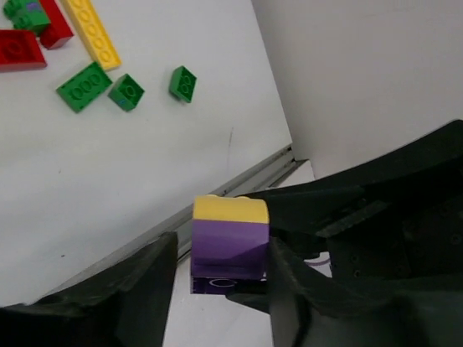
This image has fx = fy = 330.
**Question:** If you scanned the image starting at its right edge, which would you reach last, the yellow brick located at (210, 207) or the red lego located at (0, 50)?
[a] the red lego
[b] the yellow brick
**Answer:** [a] the red lego

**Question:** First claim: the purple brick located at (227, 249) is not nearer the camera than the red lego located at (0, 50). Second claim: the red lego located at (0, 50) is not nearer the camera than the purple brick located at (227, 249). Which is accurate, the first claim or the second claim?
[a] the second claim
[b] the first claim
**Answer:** [a] the second claim

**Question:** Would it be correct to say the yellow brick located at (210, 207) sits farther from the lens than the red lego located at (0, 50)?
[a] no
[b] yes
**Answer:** [a] no

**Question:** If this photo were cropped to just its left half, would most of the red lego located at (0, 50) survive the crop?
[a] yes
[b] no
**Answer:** [a] yes

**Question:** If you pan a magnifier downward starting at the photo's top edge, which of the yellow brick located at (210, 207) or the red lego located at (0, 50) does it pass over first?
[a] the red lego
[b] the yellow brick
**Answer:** [a] the red lego

